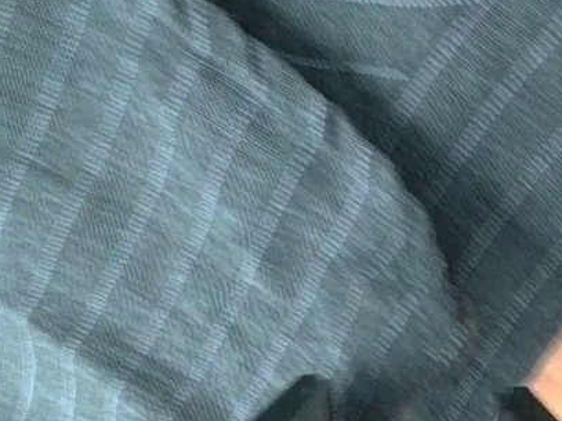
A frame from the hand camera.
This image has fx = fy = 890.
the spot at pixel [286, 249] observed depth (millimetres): 166
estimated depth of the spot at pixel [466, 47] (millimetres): 148
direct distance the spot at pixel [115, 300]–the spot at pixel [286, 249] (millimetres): 41
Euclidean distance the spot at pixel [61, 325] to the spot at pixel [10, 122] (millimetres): 43
